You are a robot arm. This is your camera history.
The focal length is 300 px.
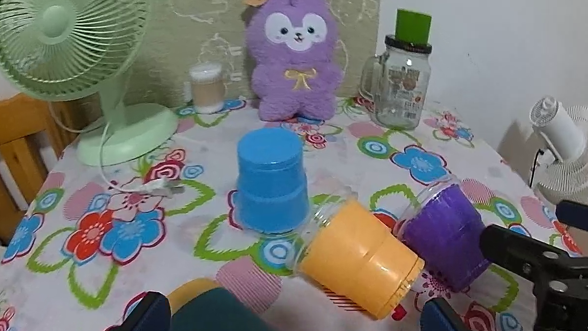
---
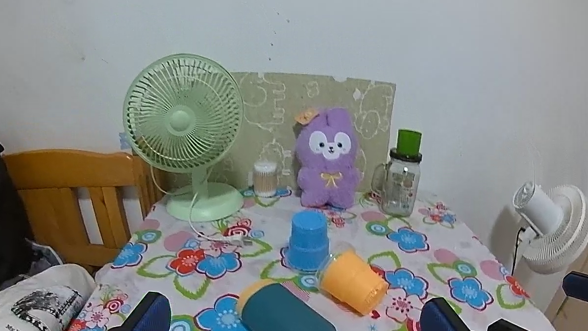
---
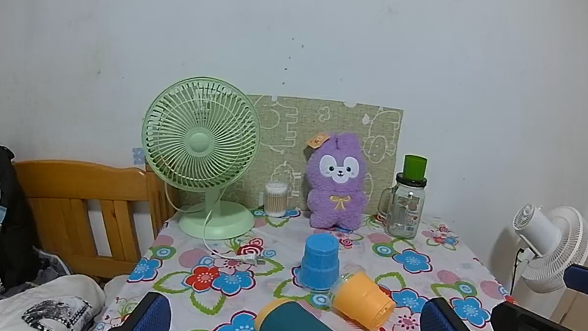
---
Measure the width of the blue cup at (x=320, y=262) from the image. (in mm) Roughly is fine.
Approximately 62 mm.

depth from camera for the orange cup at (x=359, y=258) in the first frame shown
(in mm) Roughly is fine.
Approximately 191 mm.

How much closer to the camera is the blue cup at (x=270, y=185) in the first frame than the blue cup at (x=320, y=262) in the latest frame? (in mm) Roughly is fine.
223 mm.

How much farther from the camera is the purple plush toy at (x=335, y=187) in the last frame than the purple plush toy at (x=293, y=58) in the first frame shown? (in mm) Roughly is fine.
276 mm.

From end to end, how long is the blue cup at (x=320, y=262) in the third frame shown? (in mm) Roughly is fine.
Approximately 94 mm.

